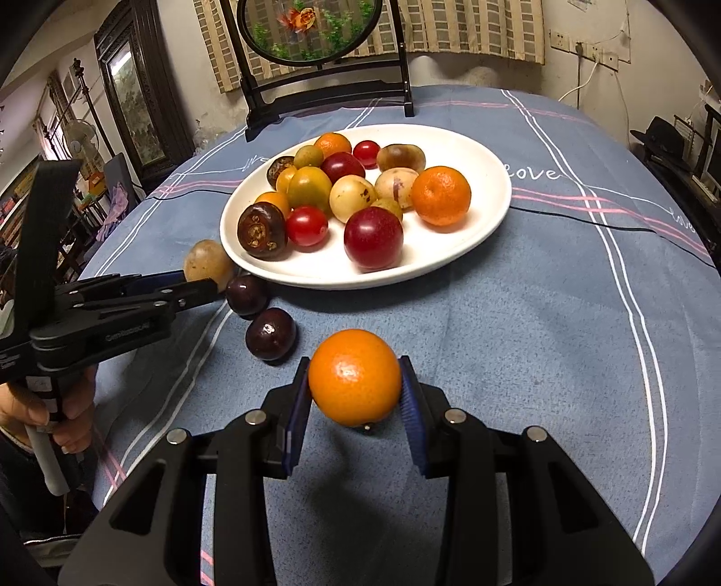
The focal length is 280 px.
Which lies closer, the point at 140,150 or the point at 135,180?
the point at 140,150

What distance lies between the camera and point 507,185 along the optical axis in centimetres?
17.6

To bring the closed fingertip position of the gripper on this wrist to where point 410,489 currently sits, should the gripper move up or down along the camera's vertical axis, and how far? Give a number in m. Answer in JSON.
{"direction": "down", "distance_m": 0.053}

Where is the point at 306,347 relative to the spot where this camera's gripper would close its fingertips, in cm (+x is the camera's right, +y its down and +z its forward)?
(-3.1, -0.5, 3.4)

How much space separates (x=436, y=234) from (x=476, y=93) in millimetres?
517

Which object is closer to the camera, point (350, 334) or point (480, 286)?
point (350, 334)

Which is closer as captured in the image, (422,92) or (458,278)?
(458,278)

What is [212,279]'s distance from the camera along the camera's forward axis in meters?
0.177

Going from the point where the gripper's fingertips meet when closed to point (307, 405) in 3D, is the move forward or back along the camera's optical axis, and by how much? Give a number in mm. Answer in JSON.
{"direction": "back", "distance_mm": 29}

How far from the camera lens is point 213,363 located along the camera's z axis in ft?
0.553

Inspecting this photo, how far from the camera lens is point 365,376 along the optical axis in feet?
0.311

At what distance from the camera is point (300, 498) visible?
0.107 metres

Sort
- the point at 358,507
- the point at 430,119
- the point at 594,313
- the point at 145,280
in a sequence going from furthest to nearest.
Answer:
the point at 430,119, the point at 145,280, the point at 594,313, the point at 358,507

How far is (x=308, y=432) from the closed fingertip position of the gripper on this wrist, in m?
0.043

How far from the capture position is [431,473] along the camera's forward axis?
0.210ft

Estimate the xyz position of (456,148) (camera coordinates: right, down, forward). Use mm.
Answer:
(105, -153, 248)

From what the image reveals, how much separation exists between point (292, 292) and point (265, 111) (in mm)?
555

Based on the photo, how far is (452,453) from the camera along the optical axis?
65 millimetres

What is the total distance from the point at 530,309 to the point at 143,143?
6.618 ft

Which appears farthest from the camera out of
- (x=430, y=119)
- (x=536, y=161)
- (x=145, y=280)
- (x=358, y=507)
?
(x=430, y=119)

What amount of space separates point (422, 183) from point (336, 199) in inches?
2.55

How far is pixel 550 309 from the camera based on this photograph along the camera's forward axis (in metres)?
0.144

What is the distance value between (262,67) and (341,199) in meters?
1.247

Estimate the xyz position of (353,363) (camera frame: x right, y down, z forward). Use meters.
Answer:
(-0.001, 0.025, 0.097)

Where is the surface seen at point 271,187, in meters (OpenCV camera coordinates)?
(-0.095, -0.118, 0.281)

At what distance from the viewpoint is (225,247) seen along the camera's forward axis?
19.1cm

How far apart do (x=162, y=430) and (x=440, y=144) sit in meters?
0.360
